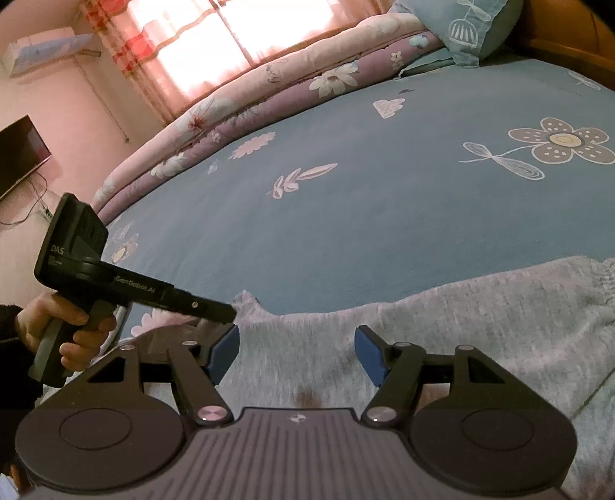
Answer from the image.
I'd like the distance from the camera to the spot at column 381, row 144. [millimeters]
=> ~385 mm
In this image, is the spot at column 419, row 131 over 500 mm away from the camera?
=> no
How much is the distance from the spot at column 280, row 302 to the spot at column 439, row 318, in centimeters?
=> ~14.4 cm
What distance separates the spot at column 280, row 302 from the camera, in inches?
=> ~9.9 in
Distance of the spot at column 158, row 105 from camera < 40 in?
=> no
